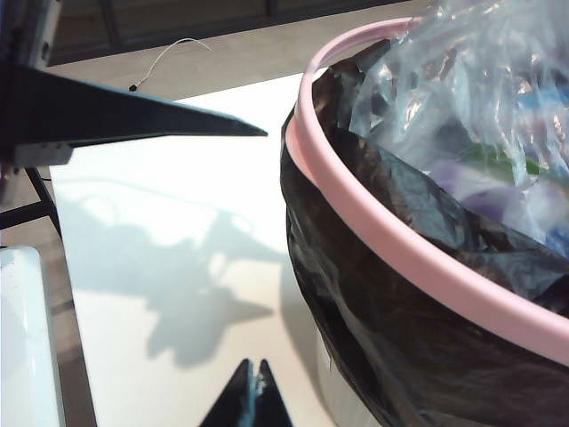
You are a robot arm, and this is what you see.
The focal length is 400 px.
Would you say the smooth white bench near (178, 223) is behind the glossy black garbage bag near (373, 302), depth-wise, from the camera's view? Return a boolean.

true

How much distance separates the camera from the surface at (284, 270)?

18.2 in

Depth reading at the surface at (178, 219)?

20.4 in

Compare the depth of the surface at (511, 243) and the surface at (98, 223). Which is farther?

the surface at (98, 223)

Of the two, the surface at (132, 28) and the surface at (259, 213), which is closest to the camera?

the surface at (259, 213)

How far back from the lens is the surface at (428, 402)?

6.2 in

what is distance between the smooth white bench near (178, 223) and the surface at (428, 402)

16.1 in

